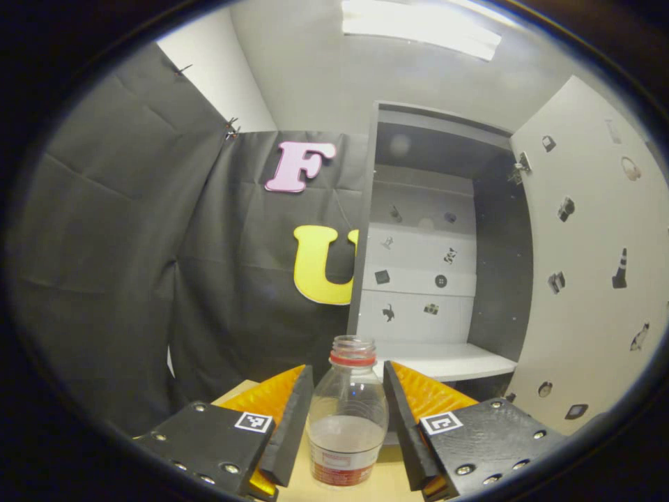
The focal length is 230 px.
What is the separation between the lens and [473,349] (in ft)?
1.544

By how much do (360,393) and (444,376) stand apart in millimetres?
324

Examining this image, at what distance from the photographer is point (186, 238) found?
85.9 cm

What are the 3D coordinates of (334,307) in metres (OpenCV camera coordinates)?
(0.000, 0.229, 0.769)

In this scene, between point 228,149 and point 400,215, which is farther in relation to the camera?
point 228,149

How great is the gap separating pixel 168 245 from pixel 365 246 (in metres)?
0.855

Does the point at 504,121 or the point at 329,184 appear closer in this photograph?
the point at 329,184

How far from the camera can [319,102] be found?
6.849ft

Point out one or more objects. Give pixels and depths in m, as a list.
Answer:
- bottle (348, 411): 0.100 m
- cabinet (434, 278): 0.616 m

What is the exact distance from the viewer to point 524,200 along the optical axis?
0.366 m

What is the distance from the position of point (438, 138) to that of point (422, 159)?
0.474 feet

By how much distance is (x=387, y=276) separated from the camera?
2.071 ft

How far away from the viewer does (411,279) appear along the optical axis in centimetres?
62.2

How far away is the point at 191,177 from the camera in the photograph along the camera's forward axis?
2.819 feet

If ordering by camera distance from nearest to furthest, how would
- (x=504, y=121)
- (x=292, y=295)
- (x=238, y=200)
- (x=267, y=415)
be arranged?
(x=267, y=415) → (x=292, y=295) → (x=238, y=200) → (x=504, y=121)

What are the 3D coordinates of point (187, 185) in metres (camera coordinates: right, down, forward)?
(-0.696, -0.351, 0.845)

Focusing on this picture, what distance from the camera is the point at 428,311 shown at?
59.7 cm

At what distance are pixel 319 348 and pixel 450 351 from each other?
0.457 m
